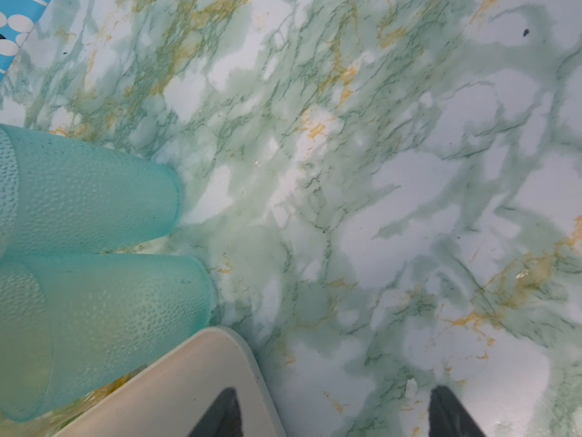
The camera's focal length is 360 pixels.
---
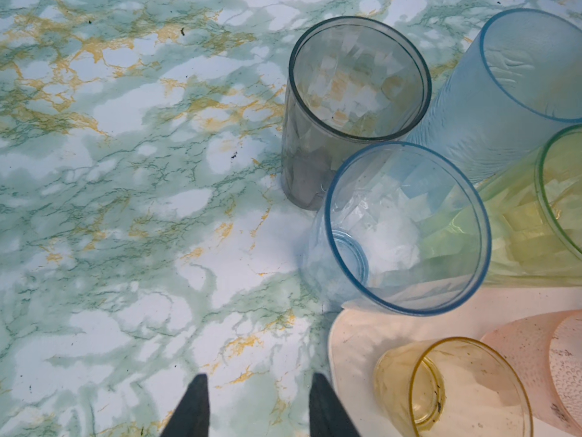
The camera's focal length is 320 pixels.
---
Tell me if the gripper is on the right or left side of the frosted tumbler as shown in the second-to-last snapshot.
Right.

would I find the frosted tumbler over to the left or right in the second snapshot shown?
Right.

